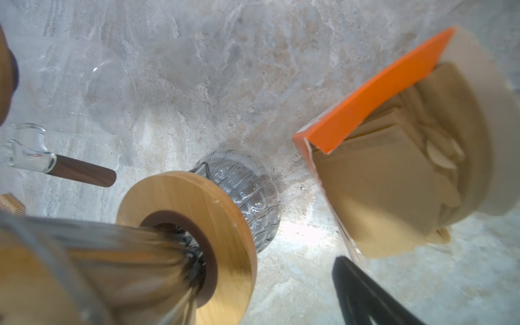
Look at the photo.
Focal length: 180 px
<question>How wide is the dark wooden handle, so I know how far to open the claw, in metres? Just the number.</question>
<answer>0.021</answer>
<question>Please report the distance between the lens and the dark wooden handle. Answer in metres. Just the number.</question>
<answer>0.195</answer>
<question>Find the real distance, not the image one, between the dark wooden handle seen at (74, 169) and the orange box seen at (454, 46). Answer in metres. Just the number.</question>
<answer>0.287</answer>
